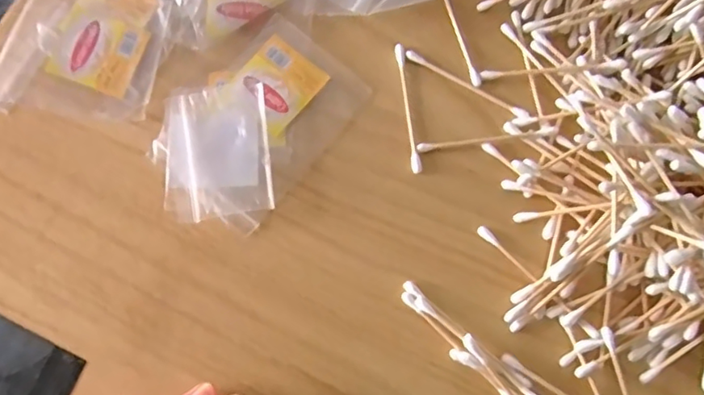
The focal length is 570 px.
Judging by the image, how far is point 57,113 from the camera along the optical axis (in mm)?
287

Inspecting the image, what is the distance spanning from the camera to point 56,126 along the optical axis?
0.939 ft

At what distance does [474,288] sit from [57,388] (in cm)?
19.4

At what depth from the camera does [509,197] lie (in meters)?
0.283

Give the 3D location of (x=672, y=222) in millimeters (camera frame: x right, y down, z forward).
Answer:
(142, 11, 253)

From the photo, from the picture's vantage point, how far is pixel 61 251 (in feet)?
0.889

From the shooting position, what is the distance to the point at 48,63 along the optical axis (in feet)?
0.959

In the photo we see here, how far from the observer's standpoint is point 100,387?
0.255m

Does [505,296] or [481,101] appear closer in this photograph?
[505,296]

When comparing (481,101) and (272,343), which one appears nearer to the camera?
(272,343)

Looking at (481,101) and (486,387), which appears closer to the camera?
(486,387)

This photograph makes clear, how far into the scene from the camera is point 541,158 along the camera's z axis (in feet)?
0.949

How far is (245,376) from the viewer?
25.6 cm

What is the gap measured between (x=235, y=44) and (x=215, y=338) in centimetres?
15.1

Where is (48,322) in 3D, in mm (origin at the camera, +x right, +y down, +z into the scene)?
(-140, 58, 263)

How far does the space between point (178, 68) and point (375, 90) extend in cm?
10.3

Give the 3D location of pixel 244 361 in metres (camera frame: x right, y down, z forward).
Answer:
(-0.049, 0.074, 0.258)

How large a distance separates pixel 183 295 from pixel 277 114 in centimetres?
10.0

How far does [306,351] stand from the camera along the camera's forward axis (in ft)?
0.860

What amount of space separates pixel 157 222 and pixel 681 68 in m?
0.276

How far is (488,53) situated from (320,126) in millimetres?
99
